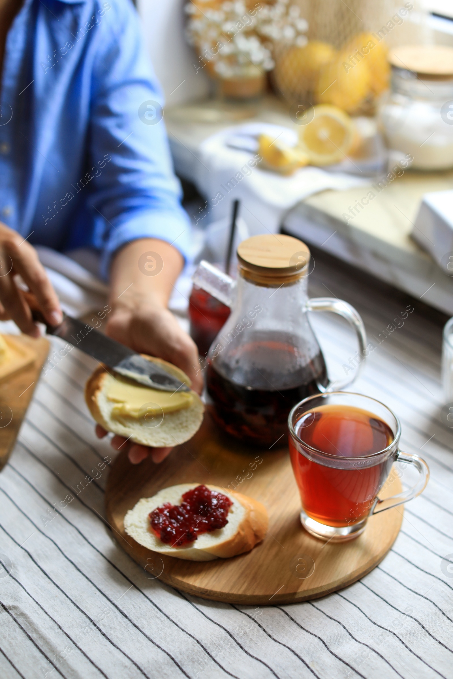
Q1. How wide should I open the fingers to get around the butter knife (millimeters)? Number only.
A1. 21

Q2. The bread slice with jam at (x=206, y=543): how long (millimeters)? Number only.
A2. 102

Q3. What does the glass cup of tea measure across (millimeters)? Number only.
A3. 94

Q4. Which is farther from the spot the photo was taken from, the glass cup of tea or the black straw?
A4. black straw

